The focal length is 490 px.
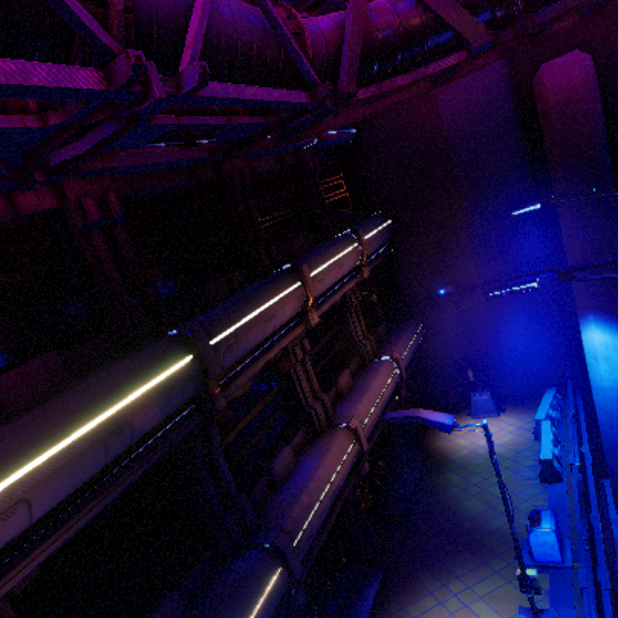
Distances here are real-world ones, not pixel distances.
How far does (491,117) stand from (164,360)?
17580 mm

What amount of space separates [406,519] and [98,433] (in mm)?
12541

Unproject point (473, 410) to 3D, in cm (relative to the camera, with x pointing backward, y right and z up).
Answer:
(-2150, 685, -446)

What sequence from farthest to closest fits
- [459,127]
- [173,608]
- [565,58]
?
1. [459,127]
2. [565,58]
3. [173,608]

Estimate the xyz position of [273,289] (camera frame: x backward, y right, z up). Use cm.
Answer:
(-1164, -90, 39)

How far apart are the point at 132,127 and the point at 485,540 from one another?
14223 millimetres

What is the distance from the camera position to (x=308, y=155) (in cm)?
1725

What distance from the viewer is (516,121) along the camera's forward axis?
21.0 m

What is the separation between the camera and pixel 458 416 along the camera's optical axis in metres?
22.2

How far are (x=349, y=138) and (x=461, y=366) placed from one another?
1066cm

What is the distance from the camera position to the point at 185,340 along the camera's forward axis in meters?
8.45

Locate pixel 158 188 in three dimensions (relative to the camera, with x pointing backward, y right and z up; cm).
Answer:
(-1050, -325, 250)

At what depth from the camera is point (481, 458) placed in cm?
1854

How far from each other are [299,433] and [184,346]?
5.81 meters

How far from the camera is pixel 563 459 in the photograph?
17.0 m

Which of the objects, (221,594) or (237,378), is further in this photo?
(237,378)

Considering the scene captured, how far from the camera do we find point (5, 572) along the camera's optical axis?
501cm

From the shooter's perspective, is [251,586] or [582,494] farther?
[582,494]

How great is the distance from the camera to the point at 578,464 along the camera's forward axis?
14115mm

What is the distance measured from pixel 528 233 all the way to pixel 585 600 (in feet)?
46.9

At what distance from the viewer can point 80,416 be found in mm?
6152

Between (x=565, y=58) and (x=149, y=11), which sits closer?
(x=149, y=11)

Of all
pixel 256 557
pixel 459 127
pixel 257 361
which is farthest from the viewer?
pixel 459 127
